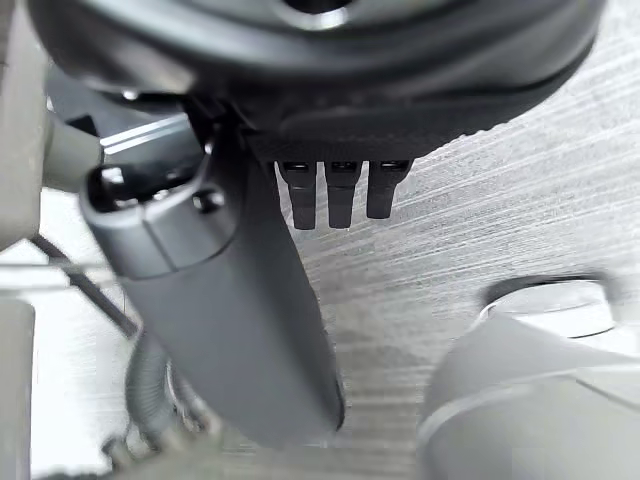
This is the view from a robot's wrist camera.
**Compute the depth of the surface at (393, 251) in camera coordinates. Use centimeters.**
64.5 centimetres.

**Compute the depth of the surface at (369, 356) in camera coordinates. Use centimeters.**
64.5 centimetres.

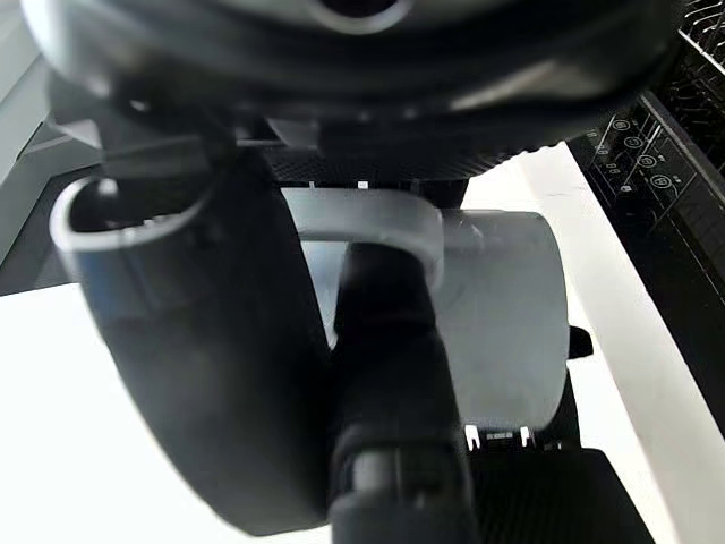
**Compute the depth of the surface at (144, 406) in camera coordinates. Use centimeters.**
5.4 centimetres.

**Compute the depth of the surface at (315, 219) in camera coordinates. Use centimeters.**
7.6 centimetres.

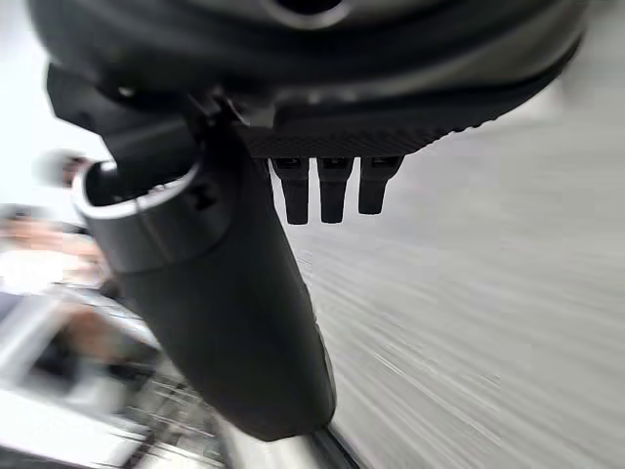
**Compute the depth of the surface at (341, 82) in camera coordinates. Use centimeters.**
4.9 centimetres.

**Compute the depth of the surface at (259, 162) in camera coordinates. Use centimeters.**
8.3 centimetres.

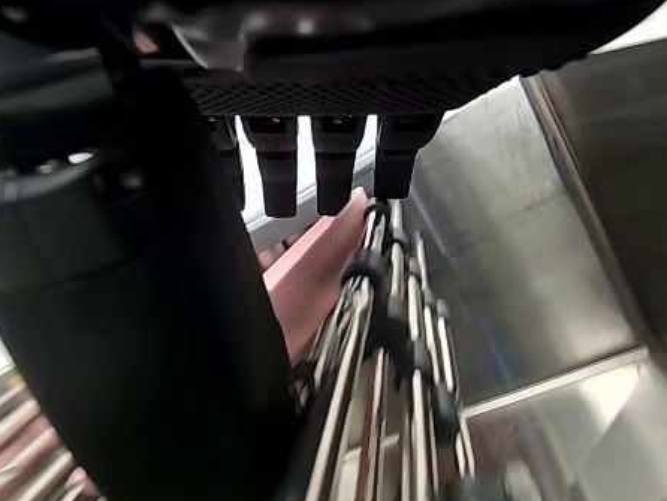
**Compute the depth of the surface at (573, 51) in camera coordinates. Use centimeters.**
5.9 centimetres.

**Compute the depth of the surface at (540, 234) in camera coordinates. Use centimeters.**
27.5 centimetres.

